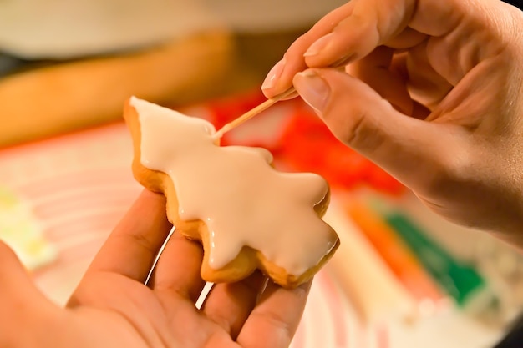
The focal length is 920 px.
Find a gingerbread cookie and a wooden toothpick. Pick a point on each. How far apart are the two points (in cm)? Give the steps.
Gingerbread cookie: at (231, 198), depth: about 29.5 cm
Wooden toothpick: at (252, 113), depth: about 30.8 cm
Offset in the image plane: about 2.9 cm
Depth offset = 30.8 - 29.5 = 1.3 cm
Total distance = sqrt(offset in the image plane^2 + depth offset^2) = sqrt(2.9^2 + 1.3^2) = 3.2 cm
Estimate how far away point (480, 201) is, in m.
0.284
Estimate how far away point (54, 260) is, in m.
0.351
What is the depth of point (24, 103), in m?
0.400
